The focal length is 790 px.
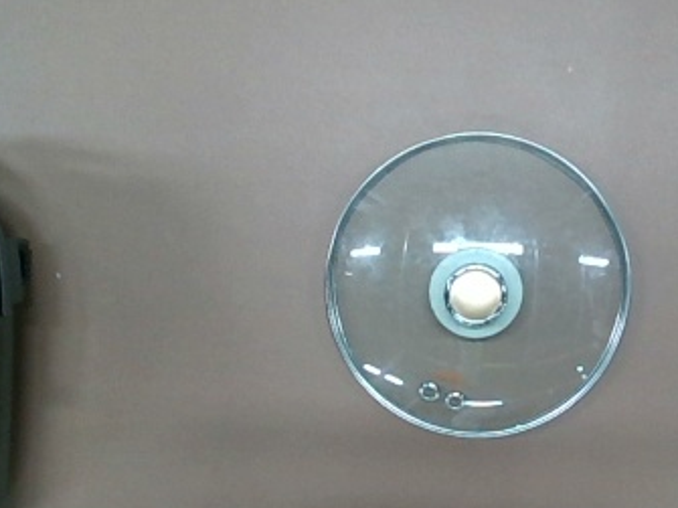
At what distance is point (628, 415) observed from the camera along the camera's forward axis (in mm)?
591

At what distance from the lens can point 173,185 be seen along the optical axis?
656 millimetres

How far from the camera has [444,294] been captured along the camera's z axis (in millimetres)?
596

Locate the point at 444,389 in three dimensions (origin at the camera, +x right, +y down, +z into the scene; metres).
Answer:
(0.085, 0.109, 0.618)

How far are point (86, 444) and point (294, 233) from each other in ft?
0.820

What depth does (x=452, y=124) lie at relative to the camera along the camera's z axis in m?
0.615

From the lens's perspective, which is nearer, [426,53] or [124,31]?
[426,53]

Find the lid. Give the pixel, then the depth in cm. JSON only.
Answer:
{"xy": [478, 286], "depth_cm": 57.2}

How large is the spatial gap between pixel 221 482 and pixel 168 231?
21.0 cm

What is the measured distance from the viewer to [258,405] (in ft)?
2.119

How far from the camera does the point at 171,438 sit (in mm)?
660

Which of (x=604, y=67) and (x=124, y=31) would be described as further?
(x=124, y=31)

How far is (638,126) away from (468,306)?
19.3cm

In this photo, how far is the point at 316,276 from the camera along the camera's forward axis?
0.636 meters

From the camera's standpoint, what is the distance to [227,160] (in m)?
0.648

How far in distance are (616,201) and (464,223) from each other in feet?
0.391

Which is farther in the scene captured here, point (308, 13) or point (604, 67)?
point (308, 13)

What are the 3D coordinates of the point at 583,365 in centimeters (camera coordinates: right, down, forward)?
(19.4, 8.8, 59.8)
